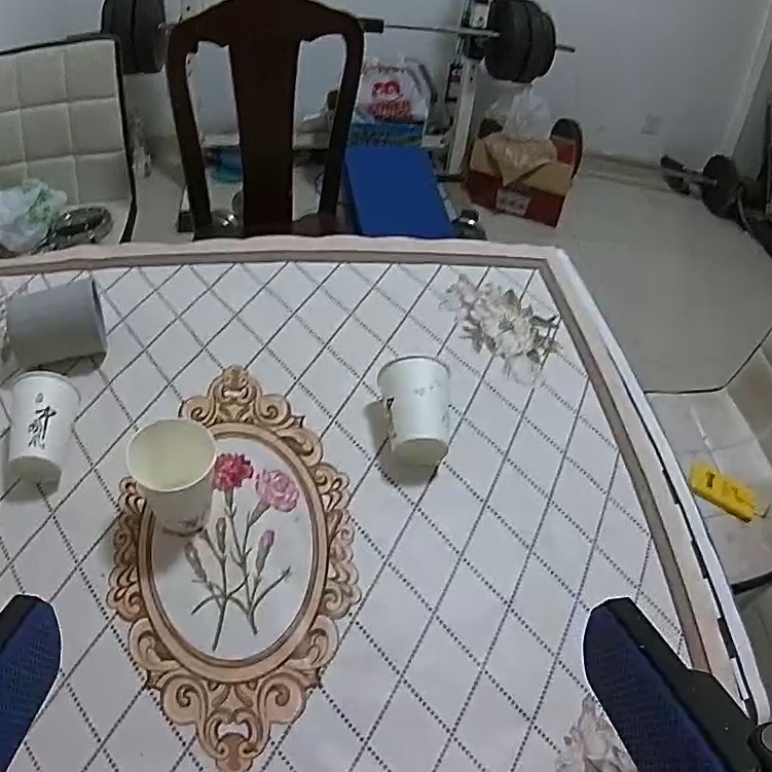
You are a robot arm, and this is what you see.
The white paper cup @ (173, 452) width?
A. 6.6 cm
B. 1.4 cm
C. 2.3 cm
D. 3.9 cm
A.
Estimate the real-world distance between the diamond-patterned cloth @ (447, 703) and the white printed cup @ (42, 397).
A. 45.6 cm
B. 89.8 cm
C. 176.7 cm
A.
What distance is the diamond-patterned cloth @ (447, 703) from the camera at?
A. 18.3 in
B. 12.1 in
A.
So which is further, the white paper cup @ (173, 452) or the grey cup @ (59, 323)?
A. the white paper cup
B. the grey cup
B.
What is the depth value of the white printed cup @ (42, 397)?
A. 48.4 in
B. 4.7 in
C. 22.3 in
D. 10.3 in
C.
